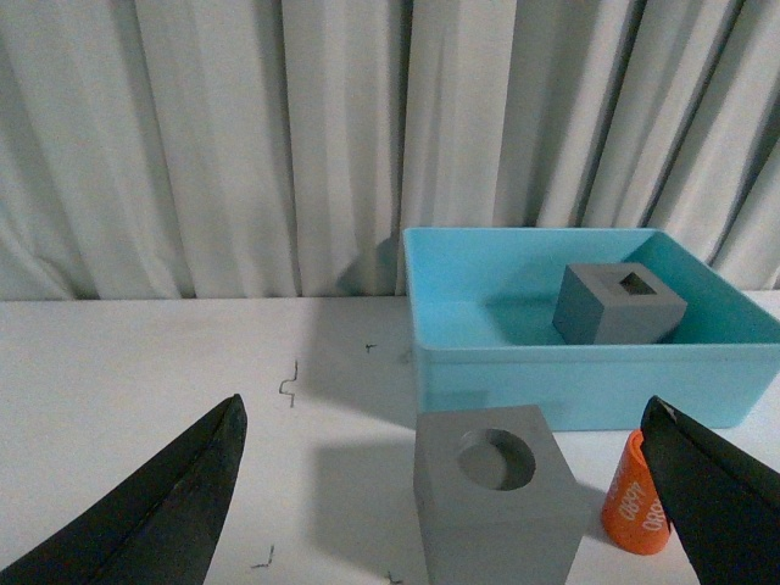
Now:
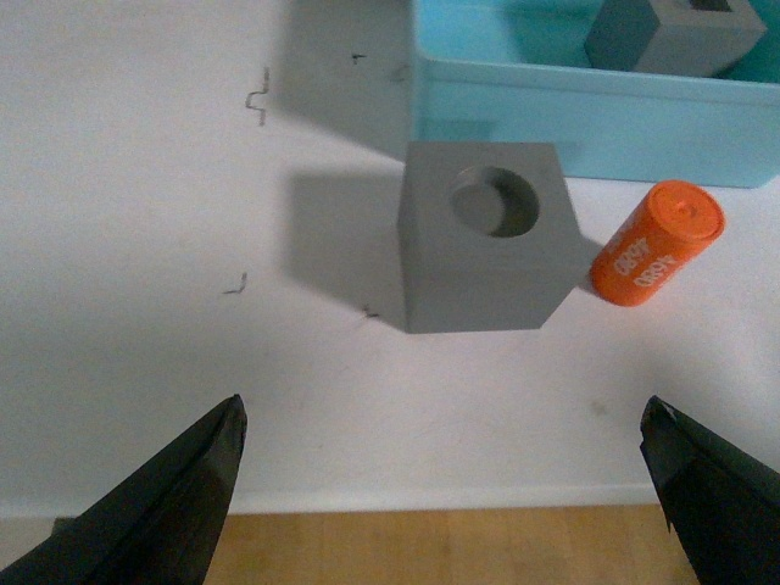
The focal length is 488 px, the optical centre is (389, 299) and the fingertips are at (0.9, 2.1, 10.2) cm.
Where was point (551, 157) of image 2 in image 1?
[538, 417]
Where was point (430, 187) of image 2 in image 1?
[439, 450]
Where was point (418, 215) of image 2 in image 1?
[431, 477]
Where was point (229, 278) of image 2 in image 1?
[258, 552]
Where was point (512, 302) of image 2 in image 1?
[528, 555]
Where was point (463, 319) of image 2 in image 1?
[485, 579]
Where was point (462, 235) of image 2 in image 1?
[472, 492]
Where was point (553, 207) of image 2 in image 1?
[547, 460]
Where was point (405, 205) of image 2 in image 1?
[418, 468]
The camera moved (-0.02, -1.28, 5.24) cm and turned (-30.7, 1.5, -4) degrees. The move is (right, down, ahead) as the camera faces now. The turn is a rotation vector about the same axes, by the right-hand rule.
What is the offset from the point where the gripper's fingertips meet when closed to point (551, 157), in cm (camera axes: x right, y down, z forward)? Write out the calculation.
In image 1: (538, 417)
Lens distortion: small
Corrected for the turn = (538, 417) rotated by (30.7, -1.5, 4) degrees = (526, 159)
Parallax in x = 526 − 551 = -25 px
Pixels from centre = 526 − 389 = 137 px
Depth = (focal length × move right − pixels from centre × move ahead) / parallax = (488 × (-0.02) − 137 × 5.24) / (-25) = (-9.76 − 717.88) / (-25) = -727.64 / (-25) = 29.1 cm
Right of the camera = (x − centre x) × depth / focal length = (551 − 389) × 29.1 / 488 = 9.7 cm
Down from the camera = (y − centre y) × depth / focal length = (157 − 299) × 29.1 / 488 = -8.5 cm
Offset = (right, down, depth) − fingertips = (9.7, -8.5, 29.1) − (0.9, 2.1, 10.2) = (8.8, -10.6, 18.9) cm
Is that point where the fingertips would close? no
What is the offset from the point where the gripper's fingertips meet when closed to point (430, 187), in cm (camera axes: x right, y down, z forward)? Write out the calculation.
In image 1: (439, 450)
Lens distortion: small
Corrected for the turn = (439, 450) rotated by (30.7, -1.5, 4) degrees = (424, 185)
Parallax in x = 424 − 430 = -6 px, too small to triangulate
Depth ≈ 27.1 cm
Right of the camera = (x − centre x) × depth / focal length = (430 − 389) × 27.1 / 488 = 2.3 cm
Down from the camera = (y − centre y) × depth / focal length = (187 − 299) × 27.1 / 488 = -6.2 cm
Offset = (right, down, depth) − fingertips = (2.3, -6.2, 27.1) − (0.9, 2.1, 10.2) = (1.4, -8.3, 16.9) cm
Is that point where the fingertips would close? no
